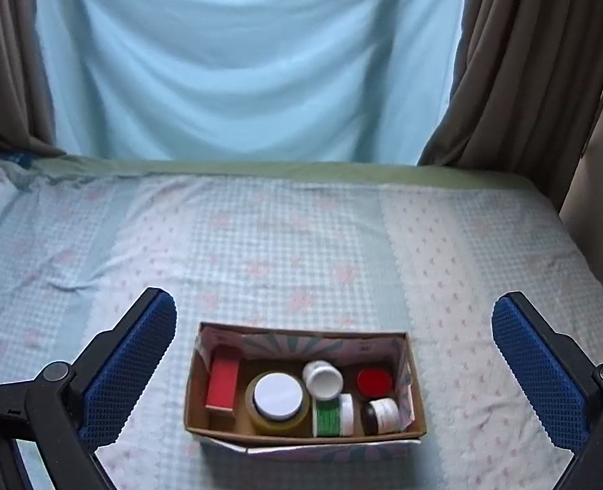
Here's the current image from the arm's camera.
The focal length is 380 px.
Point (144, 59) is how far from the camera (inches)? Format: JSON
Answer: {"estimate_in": 36.5}
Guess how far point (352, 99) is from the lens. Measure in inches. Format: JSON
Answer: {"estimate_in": 40.8}
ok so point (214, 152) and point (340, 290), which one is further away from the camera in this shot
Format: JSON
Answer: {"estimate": "point (214, 152)"}
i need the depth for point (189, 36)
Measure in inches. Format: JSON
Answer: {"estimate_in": 34.9}
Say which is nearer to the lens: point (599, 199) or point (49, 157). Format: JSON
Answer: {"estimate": "point (599, 199)"}
